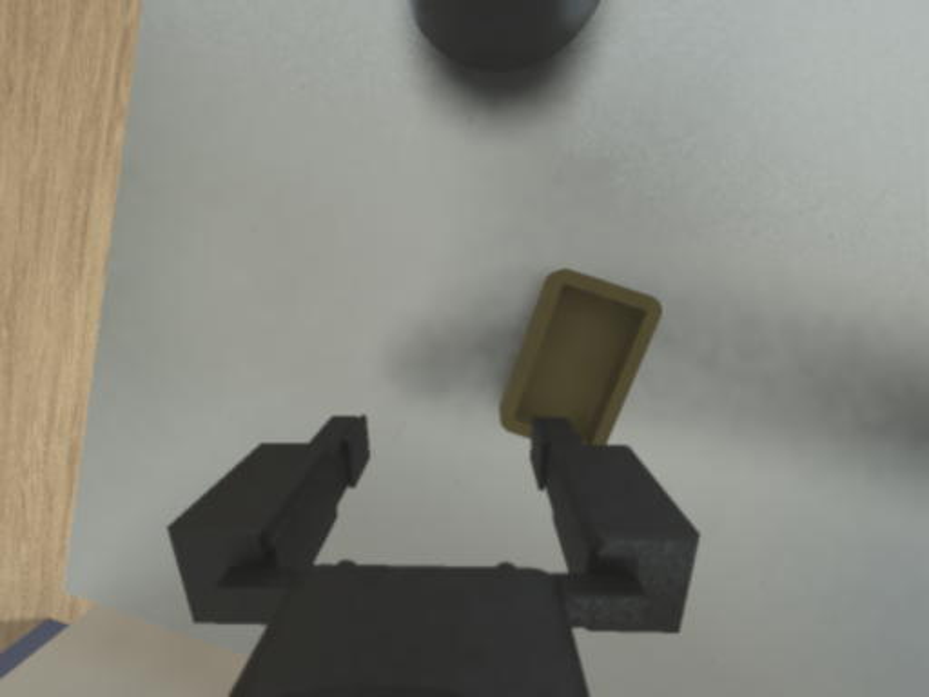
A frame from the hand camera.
Checking alignment with the tray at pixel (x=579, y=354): does the arm go left or right?

I'd say right.

In gripper-forward terms, how far away is the tray from the tips (mm)?

I'd say 56 mm.

how much to nudge the hand left or right for pixel (x=345, y=0)
Answer in mm.

About 57 mm to the left, I think.

